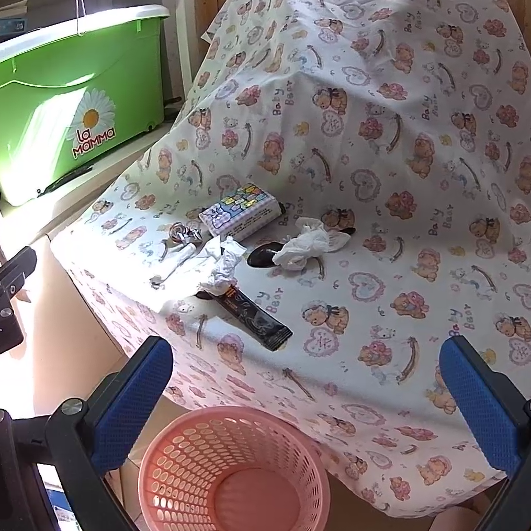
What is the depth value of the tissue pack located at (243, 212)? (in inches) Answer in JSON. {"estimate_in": 12.5}
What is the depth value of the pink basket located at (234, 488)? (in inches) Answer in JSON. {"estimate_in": 18.1}
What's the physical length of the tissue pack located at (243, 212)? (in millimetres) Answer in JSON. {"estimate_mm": 73}
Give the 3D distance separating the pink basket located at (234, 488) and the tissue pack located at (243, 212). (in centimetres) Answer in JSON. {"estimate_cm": 50.8}
